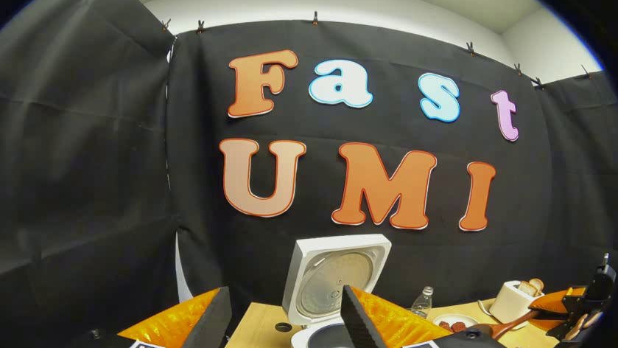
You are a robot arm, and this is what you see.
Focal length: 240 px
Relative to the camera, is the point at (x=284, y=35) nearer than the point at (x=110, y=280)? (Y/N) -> N
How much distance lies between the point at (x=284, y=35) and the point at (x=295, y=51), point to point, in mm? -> 121 millimeters
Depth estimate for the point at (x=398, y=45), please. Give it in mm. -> 815 millimeters
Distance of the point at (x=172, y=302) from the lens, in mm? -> 734 millimeters
